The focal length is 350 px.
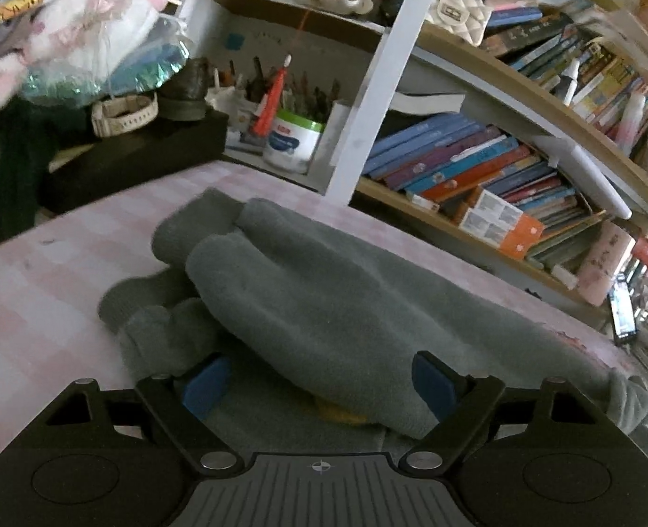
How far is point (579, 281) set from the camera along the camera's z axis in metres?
0.57

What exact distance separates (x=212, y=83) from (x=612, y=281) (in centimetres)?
92.3

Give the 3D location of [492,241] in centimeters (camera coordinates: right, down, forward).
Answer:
(29.4, -3.9, 56.3)

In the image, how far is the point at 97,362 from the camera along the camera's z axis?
0.449 feet

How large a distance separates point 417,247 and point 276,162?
283 millimetres

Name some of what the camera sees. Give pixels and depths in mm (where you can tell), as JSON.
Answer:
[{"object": "black box", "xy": [134, 160], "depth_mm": 337}, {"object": "bookshelf", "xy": [486, 174], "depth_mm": 574}, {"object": "pink checked tablecloth", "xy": [26, 324], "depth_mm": 129}, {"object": "grey fleece garment", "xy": [345, 306]}, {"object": "phone", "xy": [623, 315], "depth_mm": 549}, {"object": "white upright post", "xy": [383, 75], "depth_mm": 461}]

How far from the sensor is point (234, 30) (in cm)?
70.8

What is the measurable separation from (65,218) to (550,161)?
696 millimetres

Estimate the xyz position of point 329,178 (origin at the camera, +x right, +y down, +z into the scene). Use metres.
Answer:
(0.009, -0.137, 0.555)

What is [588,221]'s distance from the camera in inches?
22.17

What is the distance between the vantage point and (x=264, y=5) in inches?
21.45

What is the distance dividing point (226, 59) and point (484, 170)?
644 millimetres

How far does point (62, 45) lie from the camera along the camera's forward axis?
0.828ft

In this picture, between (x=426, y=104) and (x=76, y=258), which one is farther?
(x=426, y=104)

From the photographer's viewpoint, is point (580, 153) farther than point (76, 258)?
Yes

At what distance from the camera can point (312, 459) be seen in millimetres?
59

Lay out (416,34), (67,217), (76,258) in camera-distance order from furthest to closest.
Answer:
(416,34) > (67,217) > (76,258)

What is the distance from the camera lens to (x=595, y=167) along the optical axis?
0.44 metres
